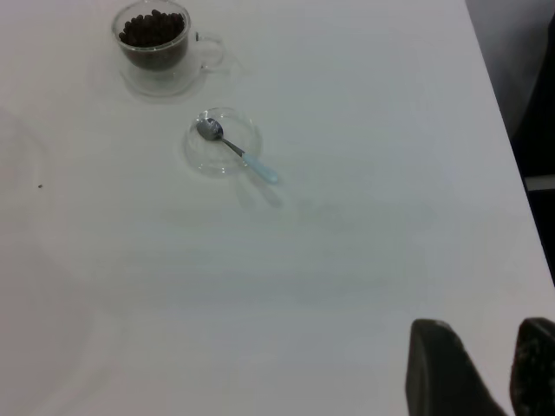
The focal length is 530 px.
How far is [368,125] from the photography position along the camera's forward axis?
59.7 centimetres

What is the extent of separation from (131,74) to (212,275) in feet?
0.942

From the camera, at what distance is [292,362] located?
459 mm

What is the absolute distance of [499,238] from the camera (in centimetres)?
52.2

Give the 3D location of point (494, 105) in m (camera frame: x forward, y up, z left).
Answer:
(0.612, 0.125, -0.253)

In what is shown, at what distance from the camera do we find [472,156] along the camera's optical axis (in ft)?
1.883

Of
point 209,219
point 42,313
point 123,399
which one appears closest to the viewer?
point 123,399

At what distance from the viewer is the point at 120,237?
0.524 meters

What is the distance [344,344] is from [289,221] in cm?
13.5

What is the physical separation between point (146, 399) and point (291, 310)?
0.145m

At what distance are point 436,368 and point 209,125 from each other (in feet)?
1.699

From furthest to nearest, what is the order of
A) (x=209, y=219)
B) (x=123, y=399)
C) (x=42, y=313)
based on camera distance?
(x=209, y=219)
(x=42, y=313)
(x=123, y=399)

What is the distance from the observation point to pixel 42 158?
22.58 inches

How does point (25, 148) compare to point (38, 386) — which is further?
point (25, 148)

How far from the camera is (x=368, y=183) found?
557 millimetres

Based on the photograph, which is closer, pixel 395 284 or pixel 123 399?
pixel 123 399

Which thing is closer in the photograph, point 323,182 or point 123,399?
point 123,399

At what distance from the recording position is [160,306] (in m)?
0.486

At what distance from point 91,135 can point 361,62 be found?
1.081 feet

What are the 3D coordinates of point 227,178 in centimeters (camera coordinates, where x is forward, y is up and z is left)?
(56.0, 3.8, 4.9)

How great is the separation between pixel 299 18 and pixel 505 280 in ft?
1.355

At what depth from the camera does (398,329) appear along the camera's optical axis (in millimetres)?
474

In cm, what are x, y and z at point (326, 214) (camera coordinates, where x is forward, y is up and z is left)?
(53.7, 0.0, -5.3)
